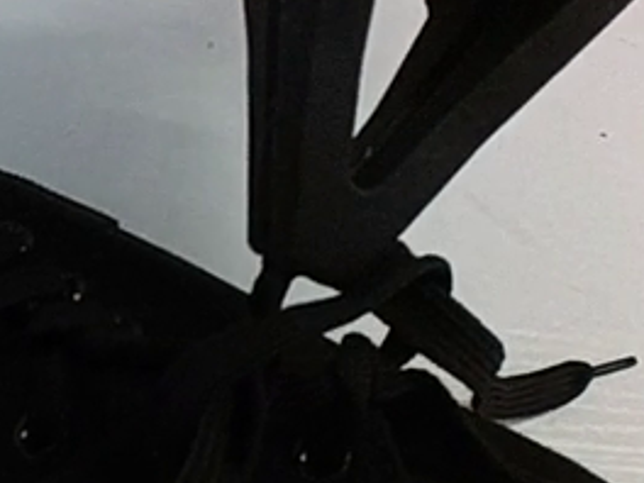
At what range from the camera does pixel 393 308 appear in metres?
0.133

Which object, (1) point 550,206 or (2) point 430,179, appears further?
(1) point 550,206

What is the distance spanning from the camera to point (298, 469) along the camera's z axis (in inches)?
5.34

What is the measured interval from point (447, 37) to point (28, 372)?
96mm

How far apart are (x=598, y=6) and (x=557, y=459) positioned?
92 mm

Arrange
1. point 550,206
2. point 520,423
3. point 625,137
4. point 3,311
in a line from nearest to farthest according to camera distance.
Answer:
point 3,311 < point 520,423 < point 550,206 < point 625,137

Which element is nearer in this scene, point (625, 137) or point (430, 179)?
point (430, 179)

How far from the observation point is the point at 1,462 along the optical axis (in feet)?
0.442

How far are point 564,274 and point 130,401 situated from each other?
0.518 ft

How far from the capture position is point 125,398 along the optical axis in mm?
142

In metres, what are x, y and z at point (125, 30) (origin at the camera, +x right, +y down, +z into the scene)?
(-0.067, -0.074, 0.277)

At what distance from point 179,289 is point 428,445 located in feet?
0.203

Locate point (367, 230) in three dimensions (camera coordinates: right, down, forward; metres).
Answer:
(0.007, -0.002, 0.124)

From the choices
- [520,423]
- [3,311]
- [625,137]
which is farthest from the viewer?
[625,137]

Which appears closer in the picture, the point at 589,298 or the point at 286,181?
the point at 286,181

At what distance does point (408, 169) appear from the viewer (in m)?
0.125

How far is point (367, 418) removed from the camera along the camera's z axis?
14.0cm

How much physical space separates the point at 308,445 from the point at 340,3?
7.2cm

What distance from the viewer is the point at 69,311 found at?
15.5cm

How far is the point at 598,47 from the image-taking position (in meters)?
0.339

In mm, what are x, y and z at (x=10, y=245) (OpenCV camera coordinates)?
(-65, 1, 164)

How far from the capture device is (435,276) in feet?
0.436

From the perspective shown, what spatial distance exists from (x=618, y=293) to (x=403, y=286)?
15.0cm
